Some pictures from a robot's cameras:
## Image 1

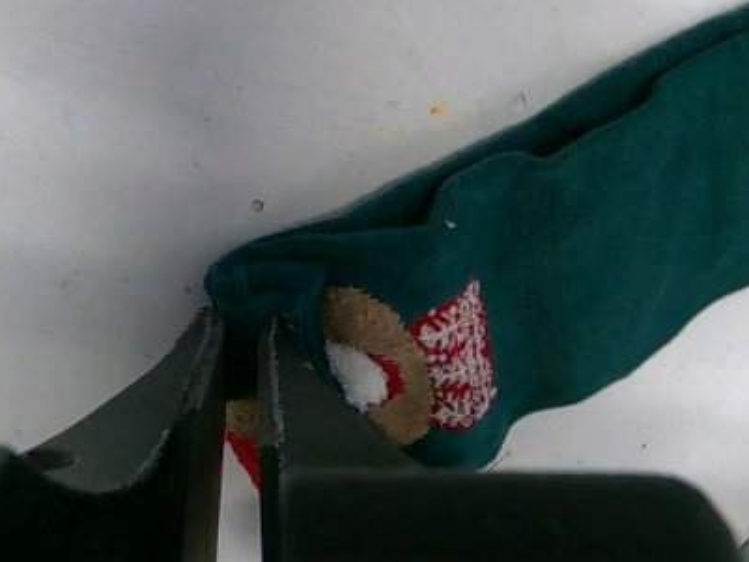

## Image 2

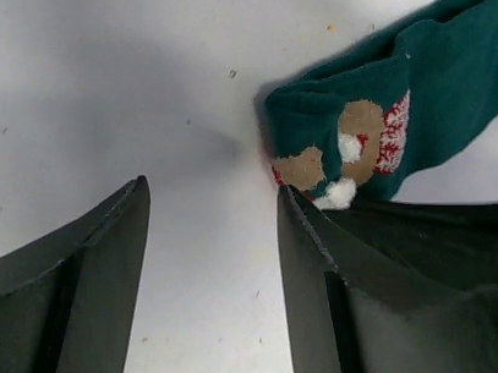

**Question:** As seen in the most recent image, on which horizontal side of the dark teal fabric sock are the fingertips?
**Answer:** left

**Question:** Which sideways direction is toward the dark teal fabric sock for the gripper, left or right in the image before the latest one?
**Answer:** right

